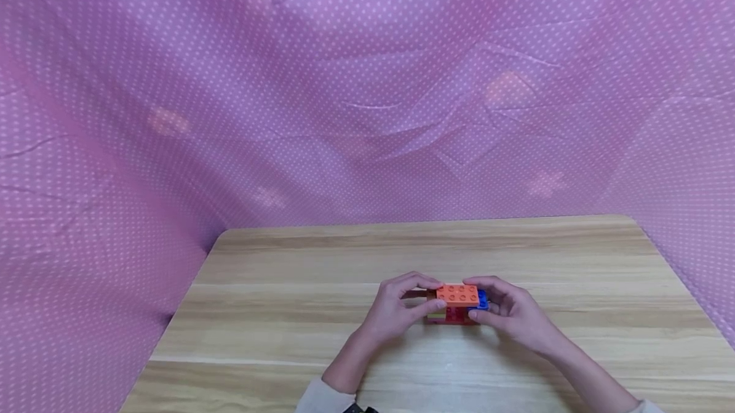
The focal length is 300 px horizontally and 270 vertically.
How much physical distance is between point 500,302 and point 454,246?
194 mm

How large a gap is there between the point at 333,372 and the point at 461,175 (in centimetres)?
46.1

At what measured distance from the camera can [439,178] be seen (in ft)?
2.071

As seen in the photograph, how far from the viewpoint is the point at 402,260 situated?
669 millimetres

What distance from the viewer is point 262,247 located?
0.759m

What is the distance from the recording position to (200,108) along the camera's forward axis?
0.521 m

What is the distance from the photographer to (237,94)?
503 millimetres

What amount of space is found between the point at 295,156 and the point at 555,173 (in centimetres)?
53.3

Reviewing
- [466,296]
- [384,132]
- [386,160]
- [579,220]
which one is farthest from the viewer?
[579,220]

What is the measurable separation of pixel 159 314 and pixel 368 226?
486mm

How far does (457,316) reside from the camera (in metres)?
0.536

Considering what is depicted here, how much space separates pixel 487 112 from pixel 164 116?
578 mm

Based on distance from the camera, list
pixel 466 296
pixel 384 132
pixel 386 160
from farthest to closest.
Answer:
1. pixel 386 160
2. pixel 384 132
3. pixel 466 296

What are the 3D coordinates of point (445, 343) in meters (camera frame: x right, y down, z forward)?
(0.137, 0.268, 0.519)

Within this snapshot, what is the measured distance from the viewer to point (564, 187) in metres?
0.615

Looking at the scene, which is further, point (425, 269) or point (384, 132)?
point (425, 269)

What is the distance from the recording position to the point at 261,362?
564mm

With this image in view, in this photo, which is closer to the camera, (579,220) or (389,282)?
(389,282)

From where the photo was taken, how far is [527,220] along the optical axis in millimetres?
690

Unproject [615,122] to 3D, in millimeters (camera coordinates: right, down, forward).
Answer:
(426, -160, 490)

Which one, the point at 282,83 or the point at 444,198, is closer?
the point at 282,83

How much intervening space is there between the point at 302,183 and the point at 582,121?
553 mm

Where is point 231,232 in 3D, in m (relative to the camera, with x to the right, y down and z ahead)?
(-0.370, 0.078, 0.821)
